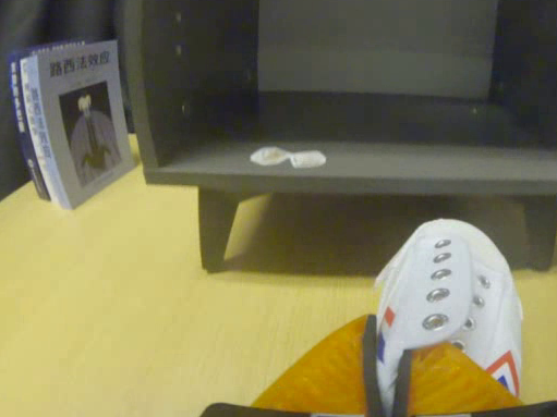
Operator: How far is the spot at [131, 28] from where the picture was taken? A rough figure will do. Answer in a sentence.
Robot: Along the camera's viewing axis, the spot at [131, 28] is 20 centimeters out.
Operator: How far is the spot at [312, 273] from me, looking through this camera? A rough figure will do. Answer in a sentence.
Robot: The spot at [312, 273] is at a depth of 31 centimeters.
Operator: Depth check: which is nearer the camera, the spot at [371, 46] or the spot at [440, 147]? Answer in a sentence.
Robot: In the depth comparison of the spot at [371, 46] and the spot at [440, 147], the closer one is the spot at [440, 147].
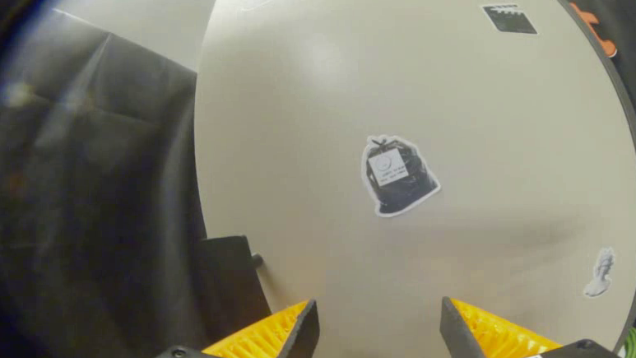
Operator: How far is the spot at [434, 41] from where the picture was taken? A rough figure will do. Answer in a sentence.
Robot: Along the camera's viewing axis, the spot at [434, 41] is 14 centimeters out.
Operator: How far is the spot at [356, 181] from me, looking through this camera? A rough figure will do. Answer in a sentence.
Robot: The spot at [356, 181] is at a depth of 14 centimeters.
Operator: Depth check: which is nearer the camera, the spot at [244, 175] or the spot at [587, 239]? Answer in a sentence.
Robot: In the depth comparison of the spot at [244, 175] and the spot at [587, 239], the closer one is the spot at [587, 239].
